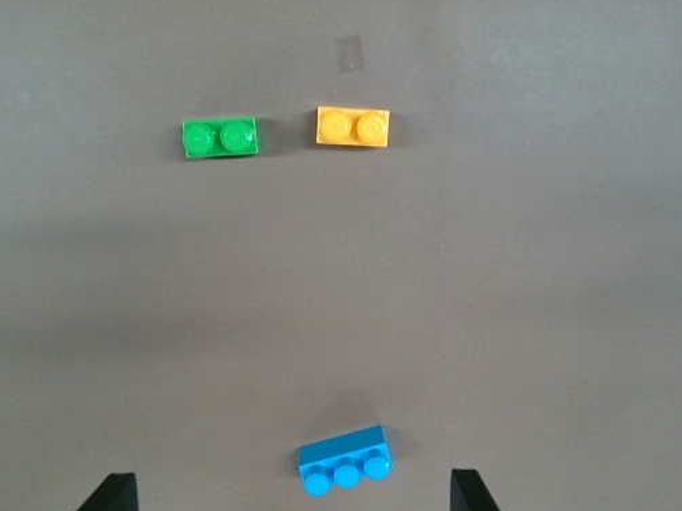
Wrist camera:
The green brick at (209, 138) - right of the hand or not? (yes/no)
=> no
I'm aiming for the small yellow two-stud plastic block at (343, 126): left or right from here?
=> right
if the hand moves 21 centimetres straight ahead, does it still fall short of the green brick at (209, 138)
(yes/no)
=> yes
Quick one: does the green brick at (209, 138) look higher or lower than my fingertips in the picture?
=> higher
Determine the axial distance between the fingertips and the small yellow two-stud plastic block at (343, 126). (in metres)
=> 0.299 metres
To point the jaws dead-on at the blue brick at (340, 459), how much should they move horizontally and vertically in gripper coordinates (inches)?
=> 0.8 inches to the right, 6.0 inches down
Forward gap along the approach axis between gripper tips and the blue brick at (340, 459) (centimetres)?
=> 36.4 centimetres
